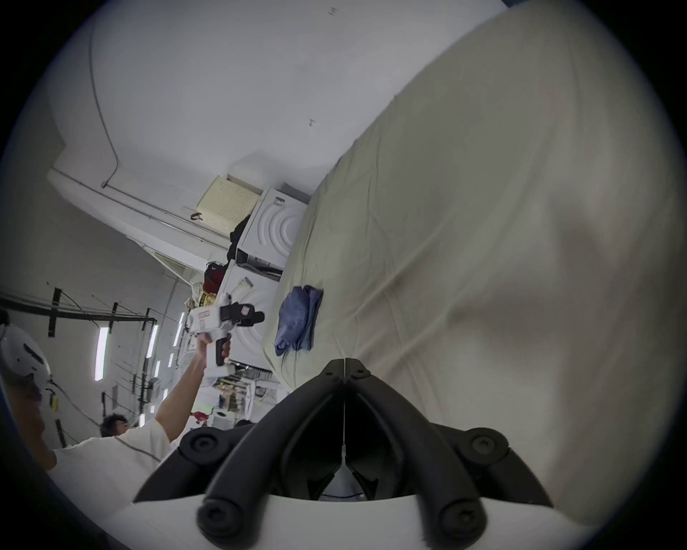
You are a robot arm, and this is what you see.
| distance from camera to pixel (442, 231) (inches) | 8.9 |
| distance from camera to the shirt at (297, 320) (inches) | 19.5 |
| distance from camera to pixel (208, 248) (inches) | 72.1 |
| distance from camera to pixel (262, 111) (inches) | 35.2 |
| distance from camera to pixel (198, 295) (inches) | 48.7 |
